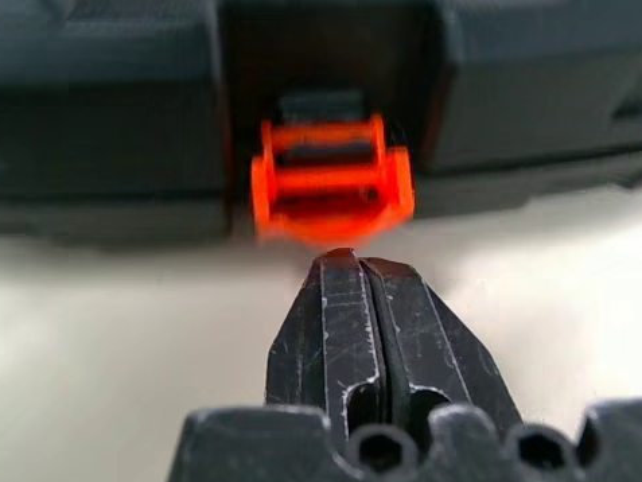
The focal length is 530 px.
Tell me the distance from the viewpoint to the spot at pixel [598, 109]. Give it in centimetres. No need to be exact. 10 cm from the camera.
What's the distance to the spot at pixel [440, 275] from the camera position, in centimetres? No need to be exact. I'd estimate 13 cm.
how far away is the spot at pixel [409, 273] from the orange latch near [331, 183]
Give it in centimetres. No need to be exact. About 2 cm, straight-line.
